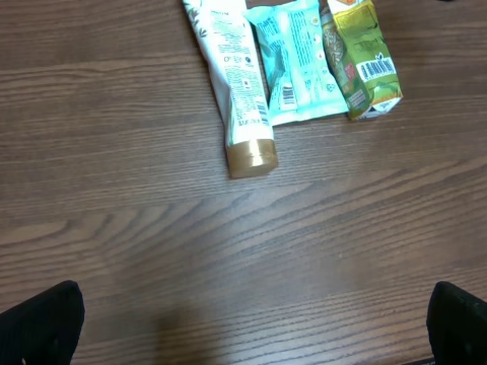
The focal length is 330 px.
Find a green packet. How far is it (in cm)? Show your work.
Pixel: (362, 65)
Edge pixels: (331, 65), (386, 46)
Apparent size = √((386 - 331)² + (65 - 46)²) = 58 px
Actual size ≈ 5.5 cm
Depth = focal length × actual size / apparent size = 330 × 5.5 / 58 = 31.3 cm
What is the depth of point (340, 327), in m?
0.344
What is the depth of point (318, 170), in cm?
35.8
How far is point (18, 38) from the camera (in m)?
0.339
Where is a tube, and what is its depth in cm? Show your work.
Pixel: (220, 24)
Edge pixels: (214, 90), (261, 77)
Apparent size = √((261 - 214)² + (90 - 77)²) = 49 px
Actual size ≈ 4.9 cm
Depth = focal length × actual size / apparent size = 330 × 4.9 / 49 = 33.0 cm
